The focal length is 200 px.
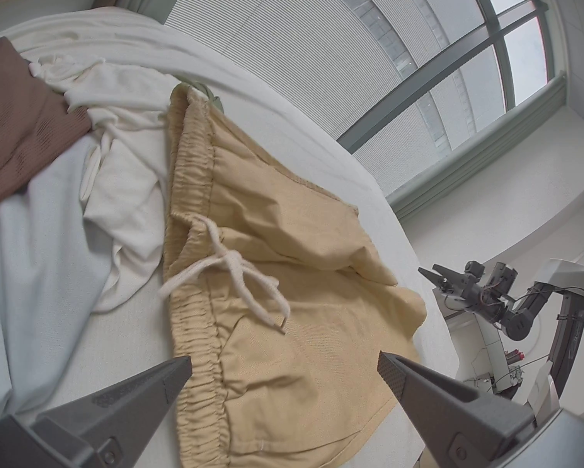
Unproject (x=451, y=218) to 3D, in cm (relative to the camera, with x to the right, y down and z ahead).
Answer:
(153.6, -18.5, 164.8)

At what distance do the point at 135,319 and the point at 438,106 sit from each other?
1.860m

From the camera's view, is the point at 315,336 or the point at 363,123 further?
the point at 363,123

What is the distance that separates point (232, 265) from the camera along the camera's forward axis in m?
0.127

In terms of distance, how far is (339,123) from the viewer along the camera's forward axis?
1308 mm

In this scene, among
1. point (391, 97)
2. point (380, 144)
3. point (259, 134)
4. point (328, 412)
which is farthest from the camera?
point (380, 144)

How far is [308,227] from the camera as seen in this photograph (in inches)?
8.62

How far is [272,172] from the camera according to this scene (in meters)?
0.314

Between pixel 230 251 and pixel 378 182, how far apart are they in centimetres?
178.2

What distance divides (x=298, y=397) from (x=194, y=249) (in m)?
0.147

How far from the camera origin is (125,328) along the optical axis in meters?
0.093

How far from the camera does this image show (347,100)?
117.8 centimetres

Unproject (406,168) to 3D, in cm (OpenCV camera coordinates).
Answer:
(98.2, -57.5, 157.2)

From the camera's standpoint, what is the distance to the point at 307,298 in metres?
0.223

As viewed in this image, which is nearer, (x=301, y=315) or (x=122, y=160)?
(x=122, y=160)

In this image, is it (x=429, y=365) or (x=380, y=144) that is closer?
(x=429, y=365)

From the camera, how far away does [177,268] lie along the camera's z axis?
0.121 metres

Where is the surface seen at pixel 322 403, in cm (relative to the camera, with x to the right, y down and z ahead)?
(3.2, 16.3, 15.3)

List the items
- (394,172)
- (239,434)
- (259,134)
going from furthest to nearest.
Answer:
1. (394,172)
2. (259,134)
3. (239,434)

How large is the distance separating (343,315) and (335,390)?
0.331 feet

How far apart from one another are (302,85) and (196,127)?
1.212 m

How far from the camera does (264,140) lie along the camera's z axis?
1.282 feet

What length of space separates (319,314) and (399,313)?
232mm
